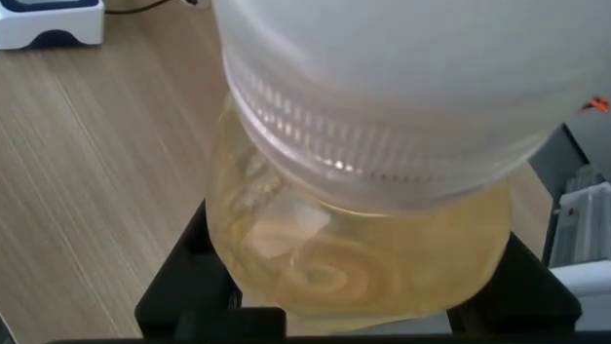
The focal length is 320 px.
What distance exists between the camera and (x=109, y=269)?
33.3 cm

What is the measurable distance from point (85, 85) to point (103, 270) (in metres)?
0.23

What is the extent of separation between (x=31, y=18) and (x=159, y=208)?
242mm

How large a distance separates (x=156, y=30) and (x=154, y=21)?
17 mm

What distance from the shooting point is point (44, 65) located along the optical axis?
371 mm

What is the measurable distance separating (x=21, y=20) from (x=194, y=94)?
205mm

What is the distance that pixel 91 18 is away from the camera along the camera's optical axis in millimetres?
373

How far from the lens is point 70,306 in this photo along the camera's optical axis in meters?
0.30

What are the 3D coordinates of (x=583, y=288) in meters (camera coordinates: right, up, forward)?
(1.725, -0.727, 1.966)

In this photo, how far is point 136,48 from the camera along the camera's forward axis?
1.498 feet

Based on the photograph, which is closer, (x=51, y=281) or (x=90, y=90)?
(x=51, y=281)

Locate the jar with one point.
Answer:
[363,240]

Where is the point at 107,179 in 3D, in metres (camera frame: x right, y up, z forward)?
(-0.229, -0.009, 0.365)

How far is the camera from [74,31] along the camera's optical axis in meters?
0.37

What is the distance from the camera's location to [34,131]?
13.40 inches

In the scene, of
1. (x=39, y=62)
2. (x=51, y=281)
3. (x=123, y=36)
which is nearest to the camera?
(x=51, y=281)

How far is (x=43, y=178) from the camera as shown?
32.9 centimetres

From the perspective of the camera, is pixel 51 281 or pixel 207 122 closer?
pixel 51 281
